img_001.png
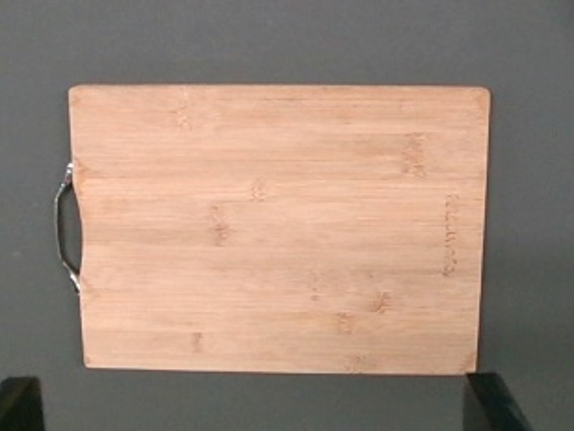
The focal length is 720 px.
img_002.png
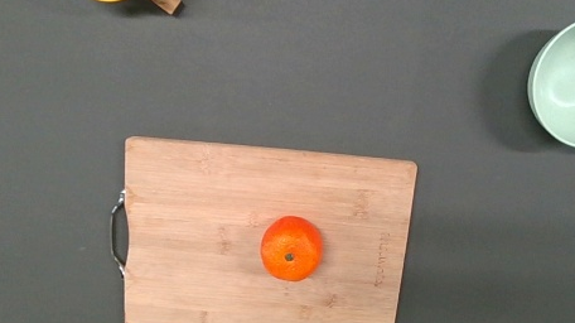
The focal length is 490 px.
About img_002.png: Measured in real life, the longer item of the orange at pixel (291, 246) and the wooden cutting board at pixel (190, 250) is the wooden cutting board.
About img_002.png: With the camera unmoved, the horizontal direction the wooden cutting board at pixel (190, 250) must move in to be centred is right.
